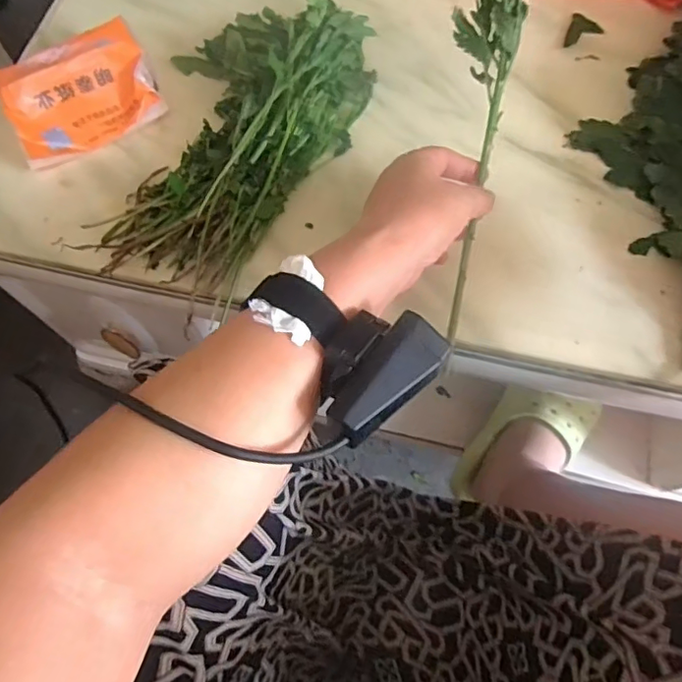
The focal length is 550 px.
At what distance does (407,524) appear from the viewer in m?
0.52

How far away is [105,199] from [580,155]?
1.343 ft

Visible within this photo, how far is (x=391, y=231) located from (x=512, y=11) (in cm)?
24.5

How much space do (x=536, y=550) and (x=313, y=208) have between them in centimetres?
31.3

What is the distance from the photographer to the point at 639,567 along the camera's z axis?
35.1 cm

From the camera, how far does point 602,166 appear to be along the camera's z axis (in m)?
0.47

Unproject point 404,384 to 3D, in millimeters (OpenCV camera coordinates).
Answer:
(29, 20, 269)

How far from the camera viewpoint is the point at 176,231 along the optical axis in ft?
1.36

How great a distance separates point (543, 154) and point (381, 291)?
258 mm

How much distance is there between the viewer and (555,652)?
0.38 meters

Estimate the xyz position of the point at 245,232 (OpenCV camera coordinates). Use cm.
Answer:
(-7.6, -8.6, 42.4)

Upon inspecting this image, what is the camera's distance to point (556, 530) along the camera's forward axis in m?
0.43

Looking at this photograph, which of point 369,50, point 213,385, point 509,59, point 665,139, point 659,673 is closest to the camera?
point 213,385

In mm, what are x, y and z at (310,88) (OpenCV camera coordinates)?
(-26, -207, 435)

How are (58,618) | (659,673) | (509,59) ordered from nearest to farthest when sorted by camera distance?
1. (58,618)
2. (659,673)
3. (509,59)

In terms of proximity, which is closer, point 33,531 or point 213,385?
point 33,531

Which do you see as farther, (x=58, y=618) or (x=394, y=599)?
(x=394, y=599)

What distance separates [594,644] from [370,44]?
19.58 inches

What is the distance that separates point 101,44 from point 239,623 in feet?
1.51

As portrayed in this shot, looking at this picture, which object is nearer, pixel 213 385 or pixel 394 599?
pixel 213 385

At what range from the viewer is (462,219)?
1.116 ft

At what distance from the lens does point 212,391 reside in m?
0.25

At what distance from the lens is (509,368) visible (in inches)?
17.27
